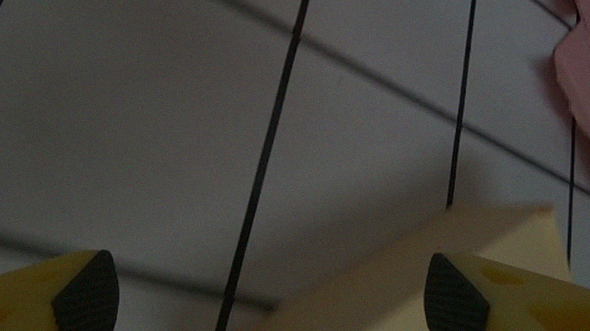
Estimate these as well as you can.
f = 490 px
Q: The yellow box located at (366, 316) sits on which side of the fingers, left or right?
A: Right
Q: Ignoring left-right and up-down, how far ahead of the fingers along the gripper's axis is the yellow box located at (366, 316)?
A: 3.5 cm
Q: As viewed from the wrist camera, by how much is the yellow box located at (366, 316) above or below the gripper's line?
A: 5.5 cm down
